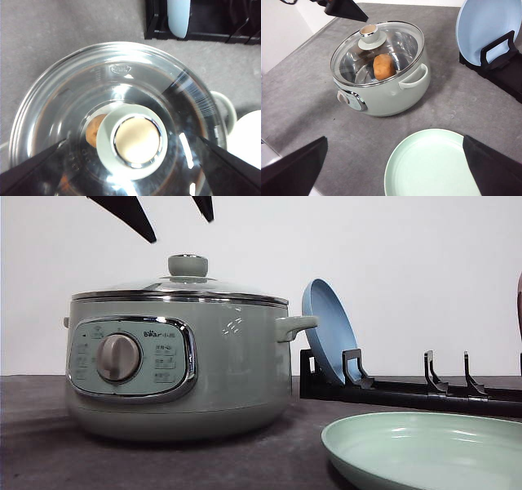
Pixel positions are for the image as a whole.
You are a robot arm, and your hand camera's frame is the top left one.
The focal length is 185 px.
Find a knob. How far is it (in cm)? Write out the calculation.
Location: (132, 141)
Opposite edges: (123, 158), (151, 122)
Span in the image = √((151 - 123)² + (158 - 122)²) = 46 px
Real span ≈ 3.9 cm
Depth = focal length × real span / span in the image = 185 × 3.9 / 46 = 15.7 cm
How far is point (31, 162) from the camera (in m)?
0.092
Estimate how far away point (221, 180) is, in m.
0.097
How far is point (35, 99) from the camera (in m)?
0.206
